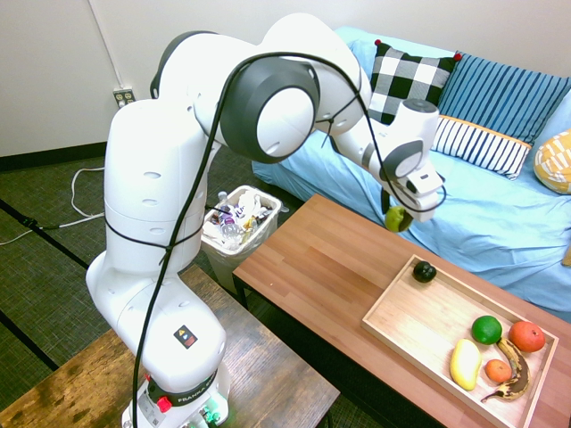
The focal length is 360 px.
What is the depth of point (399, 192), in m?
0.84
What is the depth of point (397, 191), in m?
0.84
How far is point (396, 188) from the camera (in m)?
0.84
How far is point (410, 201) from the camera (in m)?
0.81
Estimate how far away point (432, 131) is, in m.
0.69
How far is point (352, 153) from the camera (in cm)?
71.9
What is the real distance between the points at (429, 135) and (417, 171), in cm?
8.8
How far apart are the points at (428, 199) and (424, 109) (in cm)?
19.5
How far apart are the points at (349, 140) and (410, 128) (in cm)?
11.8
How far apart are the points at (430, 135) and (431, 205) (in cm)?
15.5
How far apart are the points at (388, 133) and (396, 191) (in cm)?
21.2
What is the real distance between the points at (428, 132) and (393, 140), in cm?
8.3
